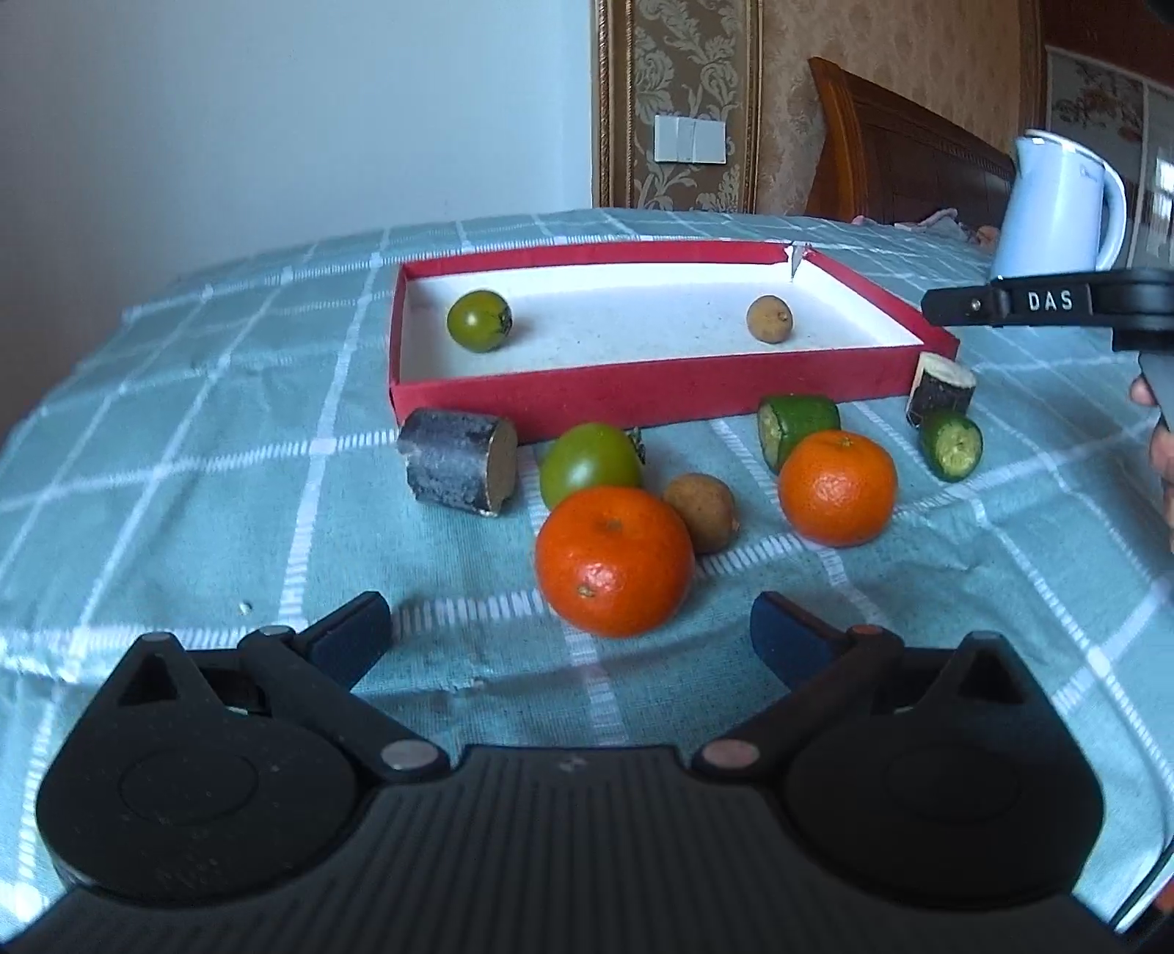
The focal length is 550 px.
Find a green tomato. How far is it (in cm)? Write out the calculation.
Pixel: (593, 455)
Opposite edges: (539, 474), (641, 447)
Size in the image = sqrt((641 - 539)^2 + (474 - 447)^2) = 106 px
Physical size: about 3.6 cm
Depth = focal length * physical size / size in the image = 550 * 3.6 / 106 = 18.7 cm
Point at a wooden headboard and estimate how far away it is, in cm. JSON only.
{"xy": [894, 160], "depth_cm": 110.6}
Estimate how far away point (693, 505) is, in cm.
17.0
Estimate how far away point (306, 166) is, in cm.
67.7
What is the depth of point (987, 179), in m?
1.491
